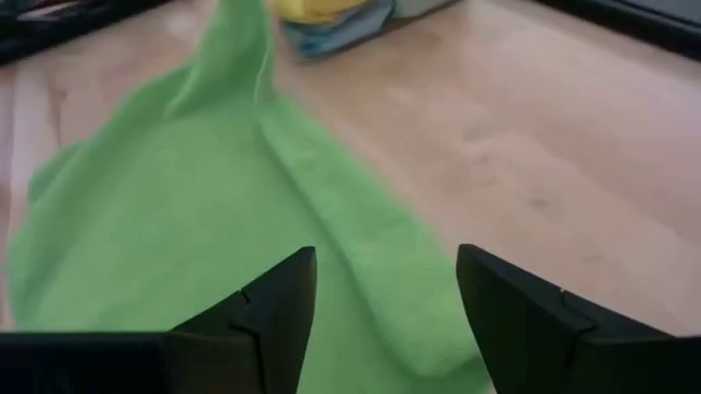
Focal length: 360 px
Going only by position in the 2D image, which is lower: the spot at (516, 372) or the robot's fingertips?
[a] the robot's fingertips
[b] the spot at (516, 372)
b
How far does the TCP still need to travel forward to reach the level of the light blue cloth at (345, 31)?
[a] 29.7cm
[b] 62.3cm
a
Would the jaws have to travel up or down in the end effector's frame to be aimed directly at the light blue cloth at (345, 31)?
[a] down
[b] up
b
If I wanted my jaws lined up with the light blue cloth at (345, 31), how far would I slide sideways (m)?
Left by 0.018m
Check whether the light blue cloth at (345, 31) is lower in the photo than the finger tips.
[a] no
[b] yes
a
